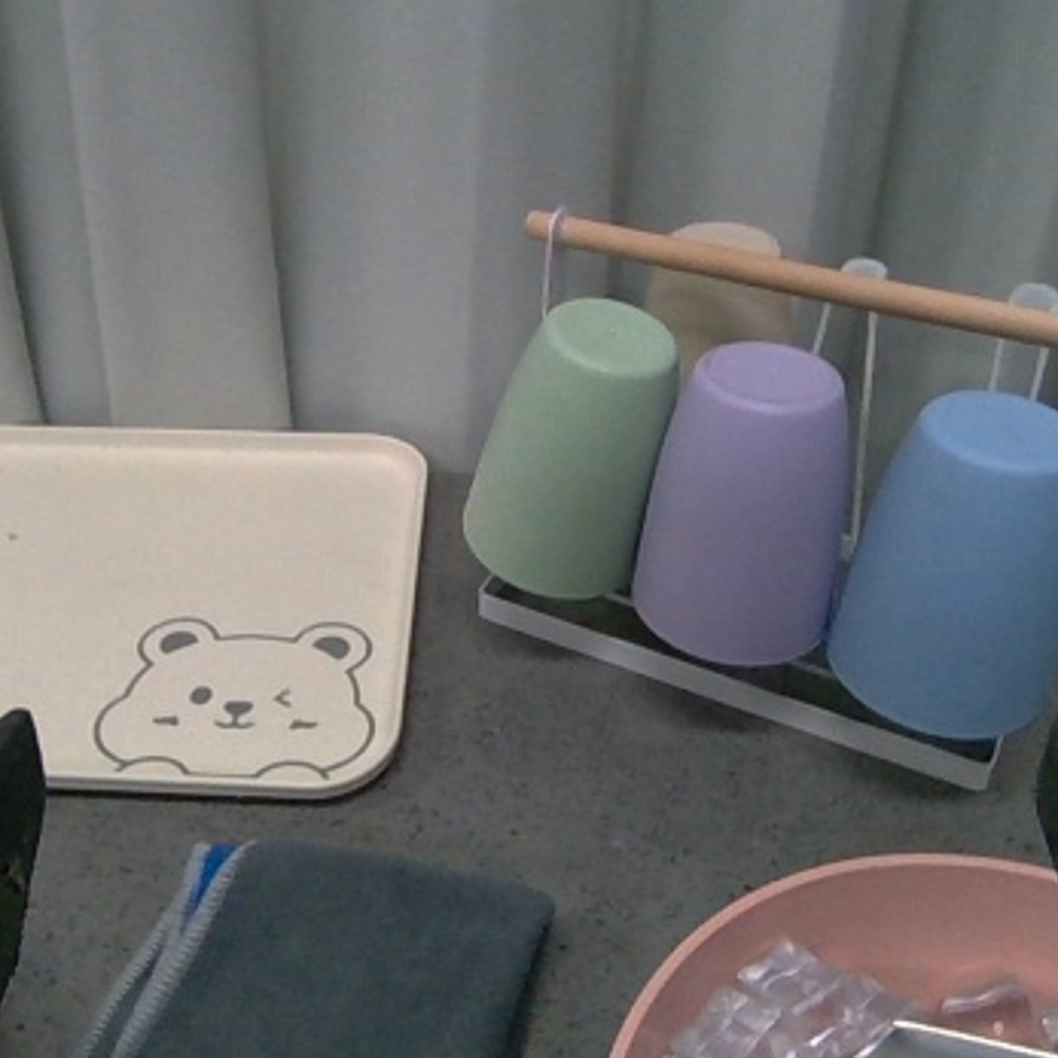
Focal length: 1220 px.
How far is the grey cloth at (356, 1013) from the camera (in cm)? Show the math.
Actual size ~ 13.7 cm
Edges: (99, 1013), (525, 1013)
Size in the image = 525 - 99 = 426 px
Depth = focal length * actual size / size in the image = 1220 * 13.7 / 426 = 39.2 cm
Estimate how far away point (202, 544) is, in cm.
63.4
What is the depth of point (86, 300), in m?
0.68
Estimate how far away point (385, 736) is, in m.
0.51
